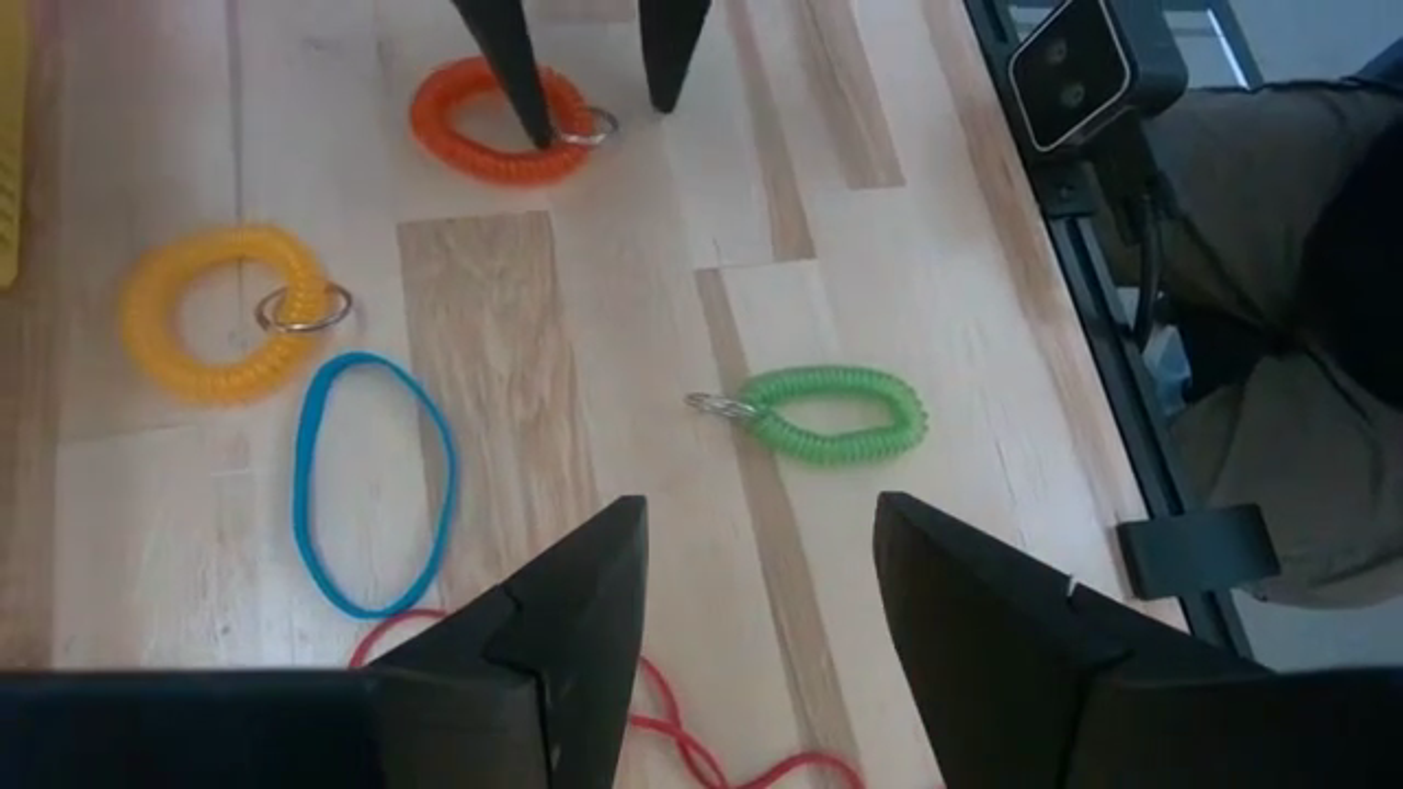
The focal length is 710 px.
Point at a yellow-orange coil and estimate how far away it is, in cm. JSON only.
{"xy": [215, 384], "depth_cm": 18.9}
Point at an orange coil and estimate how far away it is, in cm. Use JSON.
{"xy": [461, 84], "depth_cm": 23.0}
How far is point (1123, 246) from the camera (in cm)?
25.7
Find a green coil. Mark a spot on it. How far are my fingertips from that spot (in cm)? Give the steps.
Where the fingertips would meet: pixel (772, 525), depth ~ 11.0 cm
Green coil: pixel (869, 446), depth ~ 22.1 cm
Forward = object depth - fingertip depth = 22.1 - 11.0 = 11.1 cm
Right of the fingertips ~ 4.1 cm
Down from the fingertips ~ -0.5 cm
Straight-line distance = sqrt(forward**2 + right**2 + down**2) = sqrt(11.1**2 + 4.1**2 + (-0.5)**2) = 11.8 cm
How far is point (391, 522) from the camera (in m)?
0.192
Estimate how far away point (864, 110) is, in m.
0.268
